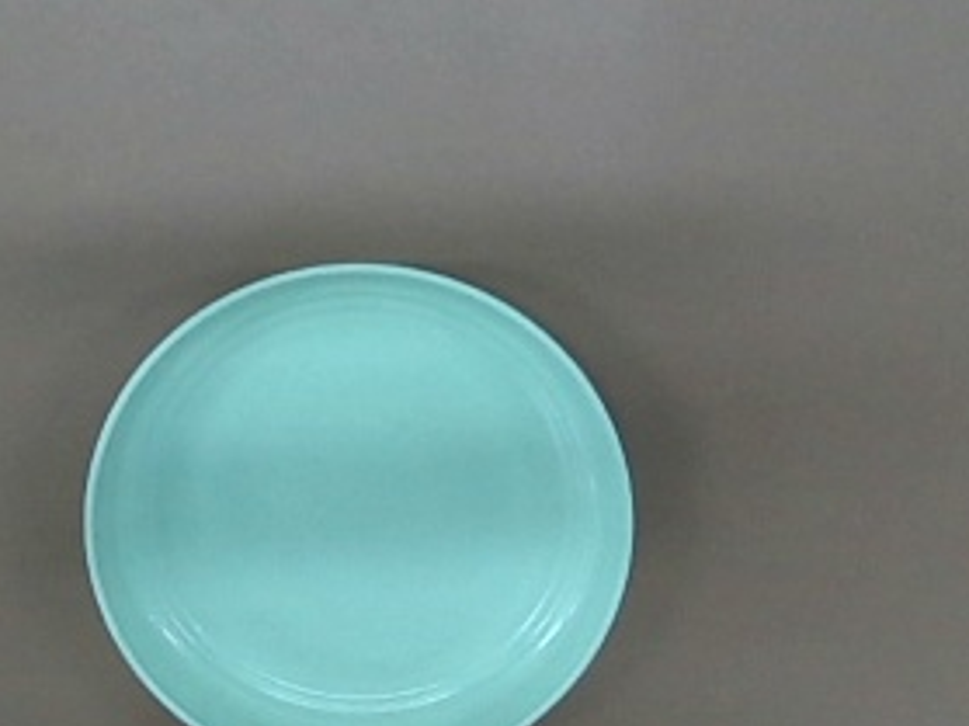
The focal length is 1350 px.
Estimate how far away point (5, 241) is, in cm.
48.7
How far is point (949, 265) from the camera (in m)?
0.49
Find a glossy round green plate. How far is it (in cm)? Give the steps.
Location: (362, 481)
Endpoints: (88, 522), (630, 522)
Size in the image = 630 − 88 = 542 px
True size ≈ 19.5 cm
Depth = focal length × true size ÷ size in the image = 1350 × 19.5 ÷ 542 = 48.6 cm
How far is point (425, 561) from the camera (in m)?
0.51
